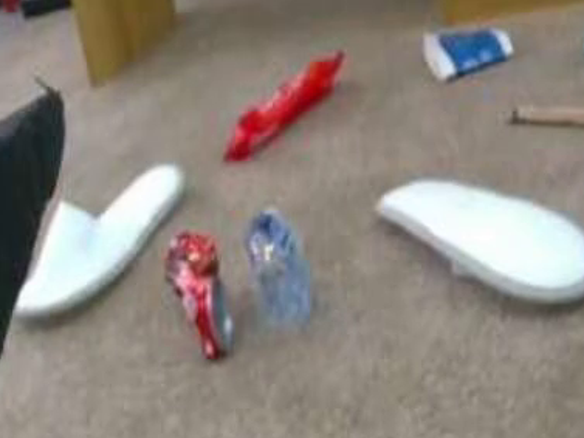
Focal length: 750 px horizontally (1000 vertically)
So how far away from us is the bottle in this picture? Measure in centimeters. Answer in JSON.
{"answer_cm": 68.9}
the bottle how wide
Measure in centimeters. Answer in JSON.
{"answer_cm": 5.8}
